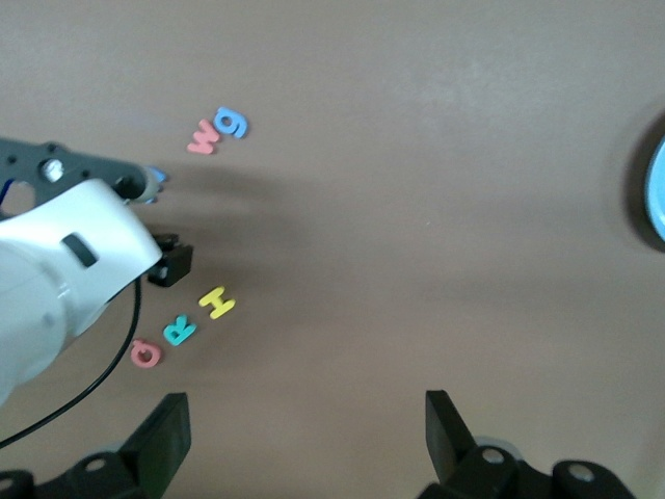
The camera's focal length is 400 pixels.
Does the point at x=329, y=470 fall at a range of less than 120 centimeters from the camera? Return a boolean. true
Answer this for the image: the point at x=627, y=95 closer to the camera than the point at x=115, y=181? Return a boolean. false
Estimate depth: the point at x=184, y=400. 14.5 centimeters
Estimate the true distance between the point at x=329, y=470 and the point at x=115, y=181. 48.0 centimeters
